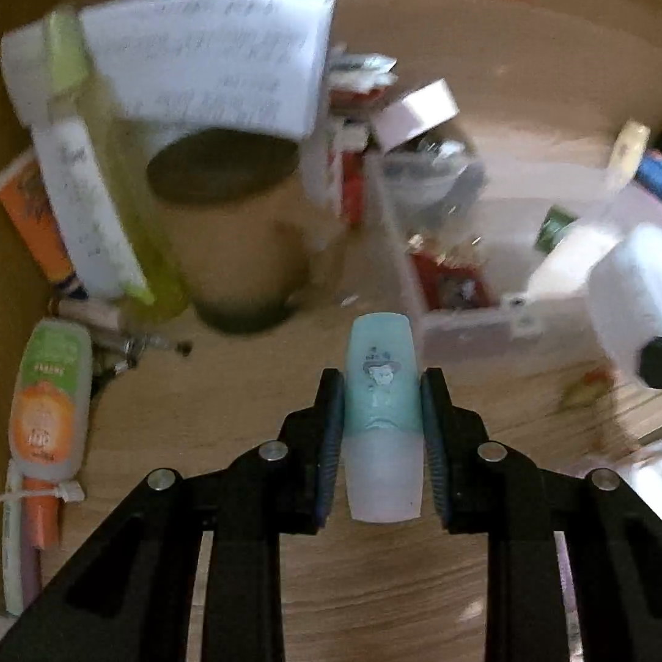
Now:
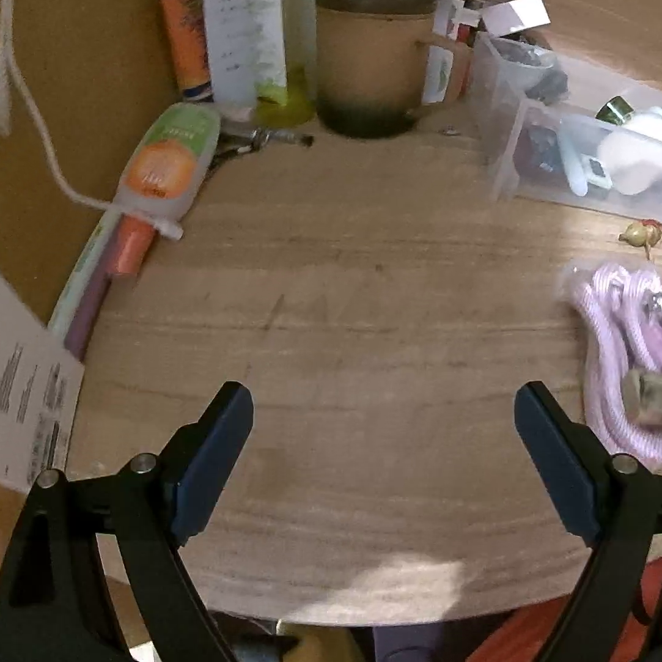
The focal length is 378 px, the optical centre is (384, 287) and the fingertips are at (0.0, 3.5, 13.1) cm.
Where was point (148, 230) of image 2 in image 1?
[52, 500]
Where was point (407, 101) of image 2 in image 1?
[285, 286]
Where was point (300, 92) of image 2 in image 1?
[166, 279]
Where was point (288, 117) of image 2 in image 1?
[161, 309]
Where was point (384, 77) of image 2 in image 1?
[248, 272]
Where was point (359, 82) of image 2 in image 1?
[221, 283]
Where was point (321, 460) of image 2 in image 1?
out of view
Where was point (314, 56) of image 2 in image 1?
[167, 241]
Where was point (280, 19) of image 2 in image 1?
[113, 213]
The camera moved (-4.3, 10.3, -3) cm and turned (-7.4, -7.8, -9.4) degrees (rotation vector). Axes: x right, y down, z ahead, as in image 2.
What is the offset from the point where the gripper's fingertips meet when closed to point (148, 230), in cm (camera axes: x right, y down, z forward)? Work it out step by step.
In image 1: (52, 500)
Lens distortion: too large to triangulate
Depth by eye: about 19.1 cm
Right of the camera: about -14.0 cm
Down from the camera: about -3.4 cm
Offset = (right, down, depth) - fingertips = (-14.0, -3.4, 19.1) - (0.0, 3.5, 13.1) = (-14.0, -6.9, 6.0) cm
Would the fingertips close on that exact spot? no
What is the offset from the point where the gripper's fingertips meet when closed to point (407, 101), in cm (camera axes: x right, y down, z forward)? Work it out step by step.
In image 1: (285, 286)
Lens distortion: too large to triangulate
Depth by eye: about 25.7 cm
Right of the camera: about 1.7 cm
Down from the camera: about -13.9 cm
Offset = (right, down, depth) - fingertips = (1.7, -13.9, 25.7) - (0.0, 3.5, 13.1) = (1.7, -17.4, 12.6) cm
Would the fingertips close on that exact spot? no
